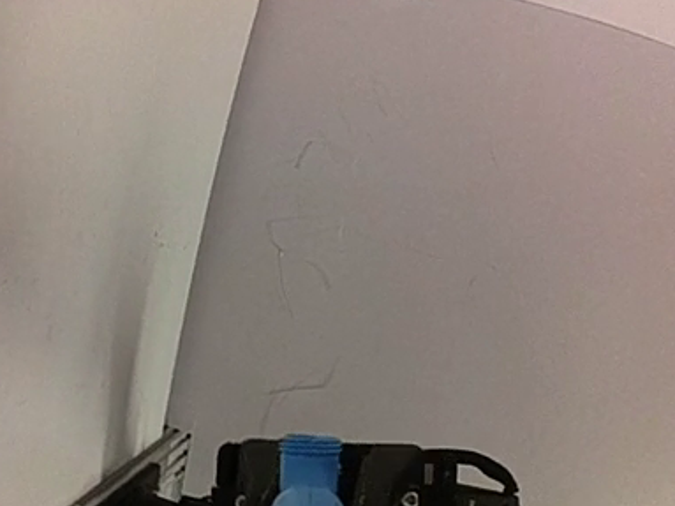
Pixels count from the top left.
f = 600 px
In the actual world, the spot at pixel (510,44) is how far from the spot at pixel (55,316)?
69.7 cm.

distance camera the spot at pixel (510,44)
81.8 cm.

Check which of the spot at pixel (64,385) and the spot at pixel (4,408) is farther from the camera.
The spot at pixel (64,385).

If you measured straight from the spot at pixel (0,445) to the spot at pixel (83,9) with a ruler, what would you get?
35.7 cm.

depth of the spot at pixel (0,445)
42.0 cm.

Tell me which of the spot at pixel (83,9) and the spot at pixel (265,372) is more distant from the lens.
The spot at pixel (265,372).

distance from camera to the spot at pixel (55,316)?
48.3 cm.

